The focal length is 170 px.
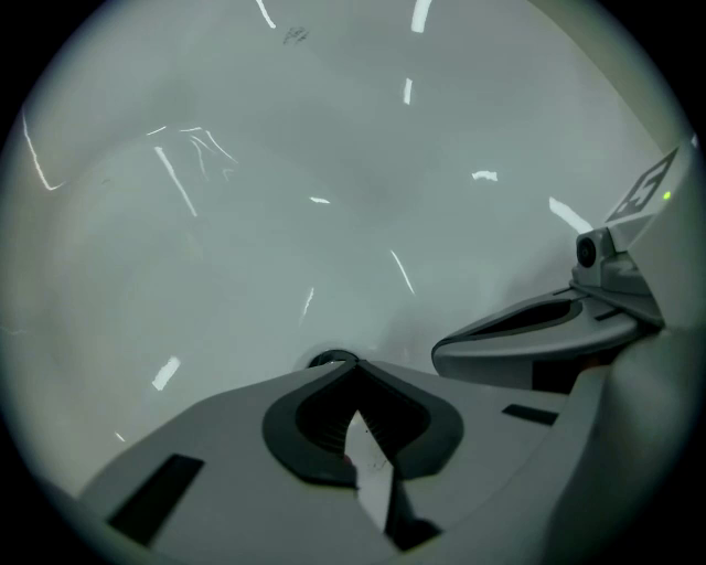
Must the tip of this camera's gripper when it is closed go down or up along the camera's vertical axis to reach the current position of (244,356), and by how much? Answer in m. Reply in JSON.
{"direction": "down", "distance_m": 0.032}

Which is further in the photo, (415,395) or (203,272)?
(203,272)

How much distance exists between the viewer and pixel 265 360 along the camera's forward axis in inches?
6.16

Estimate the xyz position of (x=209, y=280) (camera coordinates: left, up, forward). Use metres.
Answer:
(0.165, -0.001, 0.154)

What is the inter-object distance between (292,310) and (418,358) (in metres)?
0.15

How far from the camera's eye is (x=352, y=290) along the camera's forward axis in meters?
0.18

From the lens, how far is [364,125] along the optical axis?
156mm

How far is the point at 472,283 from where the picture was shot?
0.18m

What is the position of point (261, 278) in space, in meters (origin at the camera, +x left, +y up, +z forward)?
(0.096, 0.001, 0.160)

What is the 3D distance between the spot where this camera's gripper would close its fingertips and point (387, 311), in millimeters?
77

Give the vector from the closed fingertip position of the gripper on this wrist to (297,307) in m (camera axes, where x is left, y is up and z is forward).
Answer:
(0.067, 0.025, 0.055)

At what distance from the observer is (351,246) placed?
0.18m

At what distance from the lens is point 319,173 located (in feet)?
0.62

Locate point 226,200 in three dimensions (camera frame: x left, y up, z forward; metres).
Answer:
(0.156, 0.098, 0.163)

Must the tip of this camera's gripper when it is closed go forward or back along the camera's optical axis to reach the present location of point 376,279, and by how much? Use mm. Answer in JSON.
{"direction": "forward", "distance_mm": 70}

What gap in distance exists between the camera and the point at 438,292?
181mm

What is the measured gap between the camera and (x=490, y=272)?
0.573 feet

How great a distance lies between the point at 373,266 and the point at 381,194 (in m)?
0.09

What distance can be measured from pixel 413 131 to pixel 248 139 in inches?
9.23

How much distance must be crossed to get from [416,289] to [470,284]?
70 millimetres

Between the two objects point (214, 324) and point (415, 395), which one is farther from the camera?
point (214, 324)

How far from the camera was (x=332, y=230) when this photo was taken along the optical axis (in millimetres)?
180

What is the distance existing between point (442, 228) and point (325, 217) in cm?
13.6

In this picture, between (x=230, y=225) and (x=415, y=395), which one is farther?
(x=230, y=225)

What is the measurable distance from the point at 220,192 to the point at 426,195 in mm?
256
